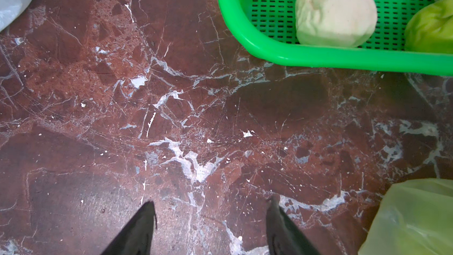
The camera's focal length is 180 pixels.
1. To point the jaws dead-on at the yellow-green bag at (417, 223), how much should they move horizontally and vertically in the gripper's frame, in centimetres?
It's 21.3 centimetres to the right and 9.5 centimetres down in the gripper's frame.
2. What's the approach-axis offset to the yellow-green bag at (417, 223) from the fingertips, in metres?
I'd say 0.055 metres.
